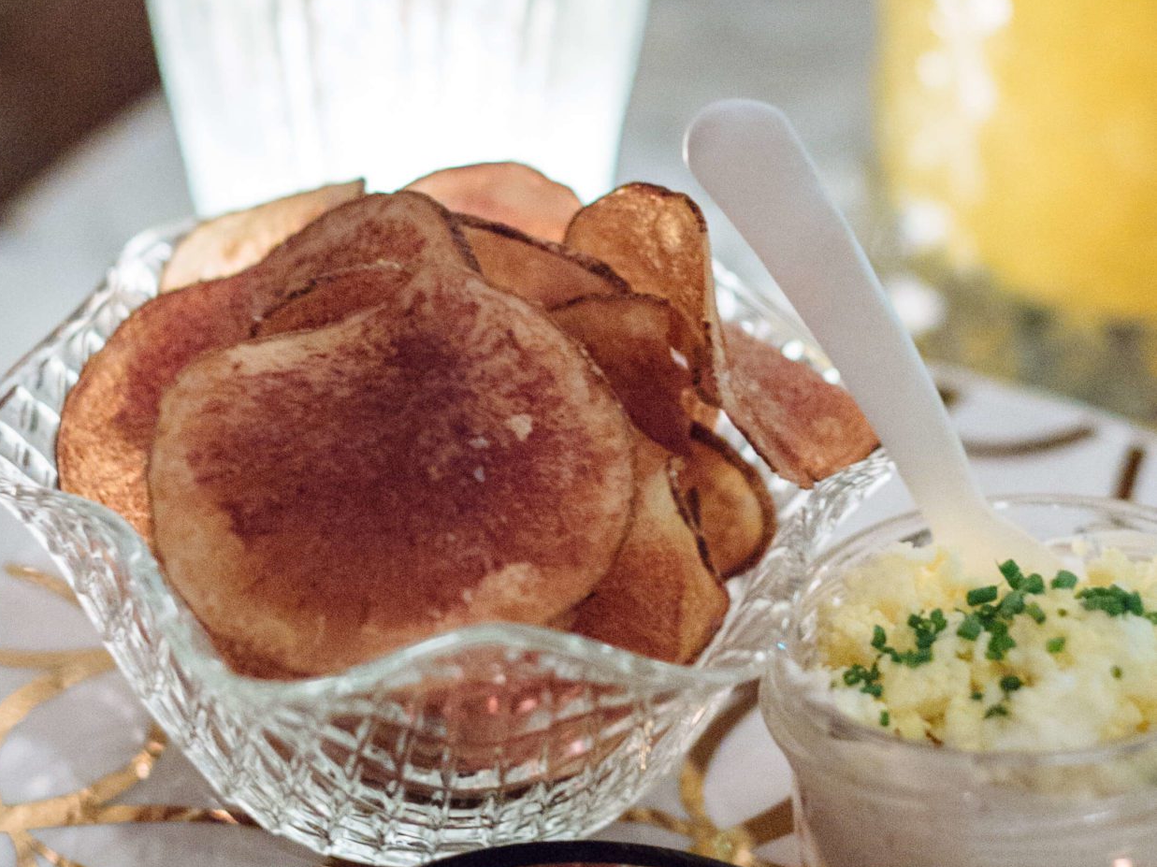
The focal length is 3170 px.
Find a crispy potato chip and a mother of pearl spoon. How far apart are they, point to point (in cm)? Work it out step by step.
Crispy potato chip: pixel (390, 476), depth ~ 35.0 cm
Mother of pearl spoon: pixel (852, 320), depth ~ 37.7 cm
Difference in the image plane ~ 5.7 cm
Depth difference = 37.7 - 35.0 = 2.7 cm
Distance = sqrt(difference in the image plane**2 + depth difference**2) = sqrt(5.7**2 + 2.7**2) = 6.3 cm
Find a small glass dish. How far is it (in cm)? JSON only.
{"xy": [410, 705], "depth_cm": 33.9}
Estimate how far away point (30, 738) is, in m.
0.381
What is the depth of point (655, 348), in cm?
36.7
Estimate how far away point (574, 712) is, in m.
0.346
